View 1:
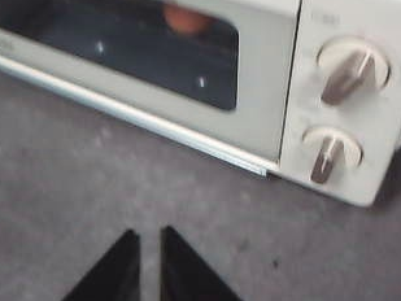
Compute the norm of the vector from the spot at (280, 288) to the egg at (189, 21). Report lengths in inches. 7.4 inches
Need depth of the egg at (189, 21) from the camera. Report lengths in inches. 14.2 inches
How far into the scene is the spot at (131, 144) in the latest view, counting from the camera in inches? 18.7 inches
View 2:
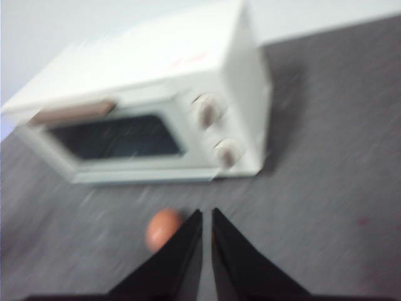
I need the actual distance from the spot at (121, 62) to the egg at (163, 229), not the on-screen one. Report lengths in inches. 9.1 inches
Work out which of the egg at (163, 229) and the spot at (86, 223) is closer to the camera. The egg at (163, 229)
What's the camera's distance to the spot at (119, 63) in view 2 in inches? 15.2 inches
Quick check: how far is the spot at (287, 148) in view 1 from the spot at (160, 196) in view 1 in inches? 4.2 inches
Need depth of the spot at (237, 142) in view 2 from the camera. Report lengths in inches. 14.1 inches
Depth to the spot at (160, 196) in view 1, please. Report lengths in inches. 17.6 inches
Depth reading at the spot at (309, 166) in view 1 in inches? 15.6 inches
